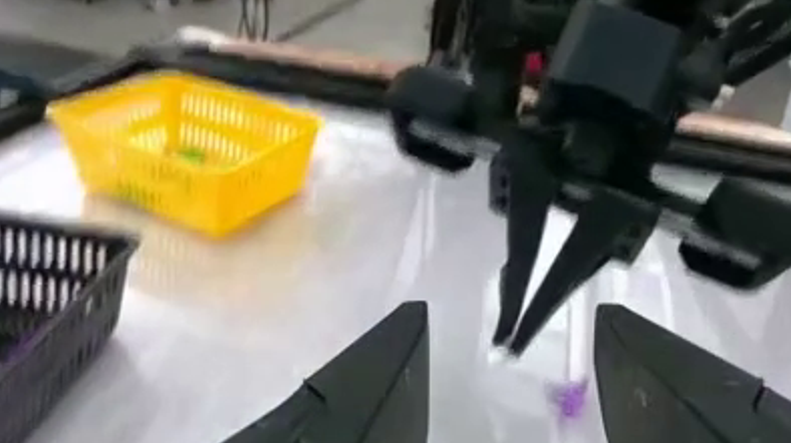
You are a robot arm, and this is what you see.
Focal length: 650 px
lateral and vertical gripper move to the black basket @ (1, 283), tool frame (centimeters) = left 24.4 and down 8.9
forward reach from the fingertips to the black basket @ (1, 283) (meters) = 0.202
